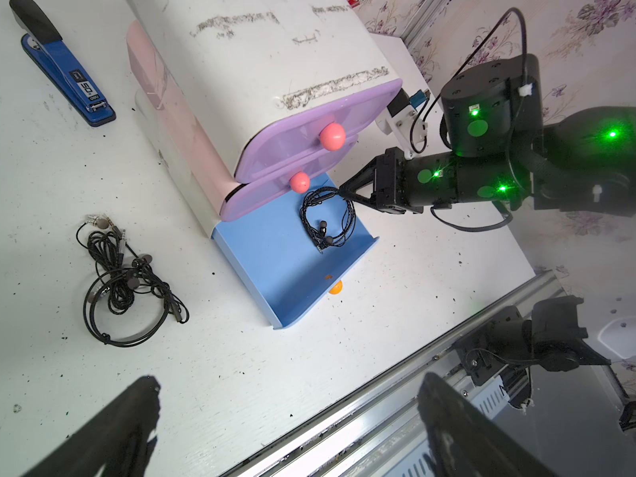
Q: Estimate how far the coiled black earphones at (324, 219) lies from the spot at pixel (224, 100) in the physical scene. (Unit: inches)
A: 11.2 in
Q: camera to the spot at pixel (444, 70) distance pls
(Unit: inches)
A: 32.7 in
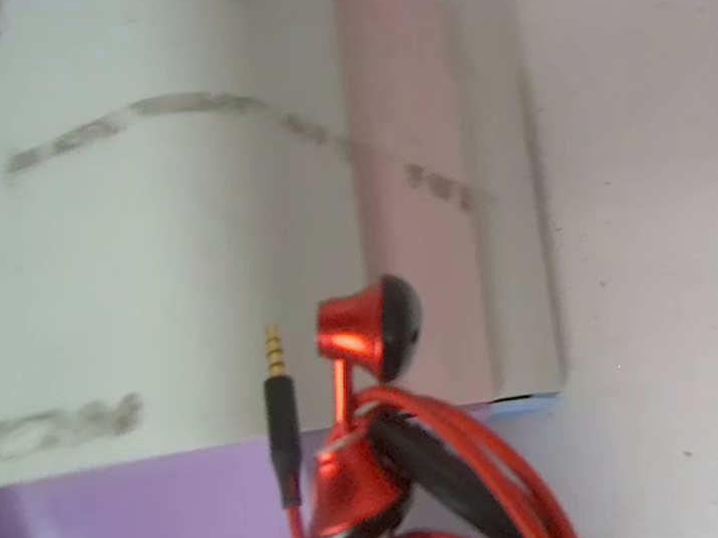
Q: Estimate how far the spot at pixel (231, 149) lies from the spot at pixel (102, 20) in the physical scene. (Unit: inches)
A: 1.9 in
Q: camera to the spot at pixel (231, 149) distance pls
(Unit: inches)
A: 8.1 in
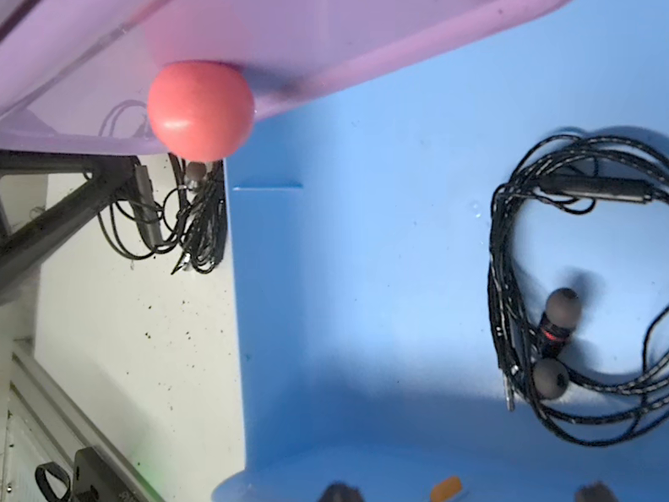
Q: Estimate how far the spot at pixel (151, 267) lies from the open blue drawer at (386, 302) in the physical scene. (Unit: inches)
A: 9.5 in
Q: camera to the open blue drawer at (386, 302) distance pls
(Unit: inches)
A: 9.9 in
